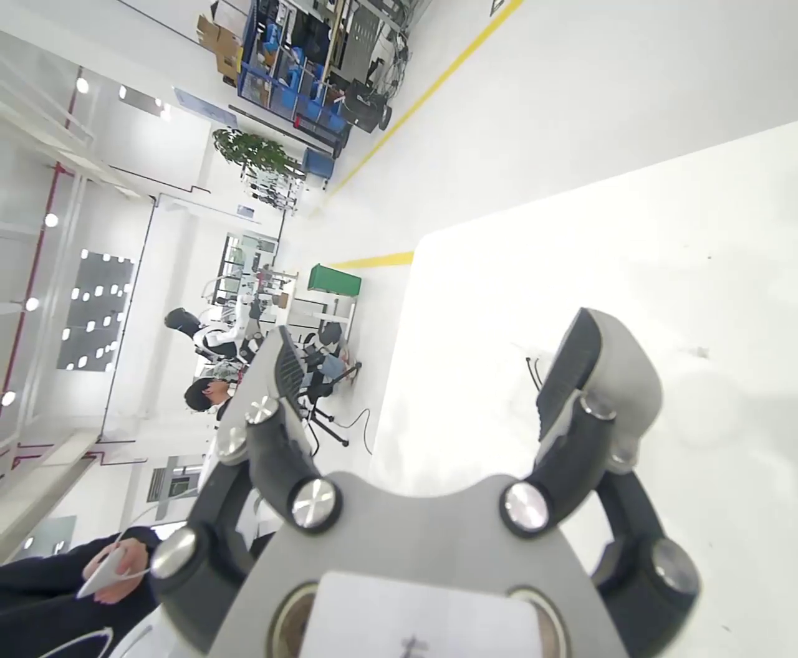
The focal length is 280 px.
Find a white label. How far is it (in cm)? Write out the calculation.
Pixel: (361, 615)
Endpoints: (311, 615), (535, 615)
Span in pixels = 535 - 311 = 224 px
Physical span ≈ 3.6 cm
Distance = focal length × physical span / span in pixels = 280 × 3.6 / 224 = 4.5 cm
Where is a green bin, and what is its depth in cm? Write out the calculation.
Pixel: (325, 280)
Endpoints: (310, 276), (360, 284)
Span in pixels = √((360 - 310)² + (284 - 276)²) = 51 px
Physical span ≈ 48.6 cm
Distance = focal length × physical span / span in pixels = 280 × 48.6 / 51 = 266.8 cm
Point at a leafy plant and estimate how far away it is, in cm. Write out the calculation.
Pixel: (253, 151)
Endpoints: (250, 168), (259, 135)
Span in pixels = √((259 - 250)² + (168 - 135)²) = 34 px
Physical span ≈ 60.1 cm
Distance = focal length × physical span / span in pixels = 280 × 60.1 / 34 = 494.9 cm
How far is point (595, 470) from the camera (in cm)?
6.5
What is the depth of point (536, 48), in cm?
142.7
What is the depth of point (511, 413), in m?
0.354
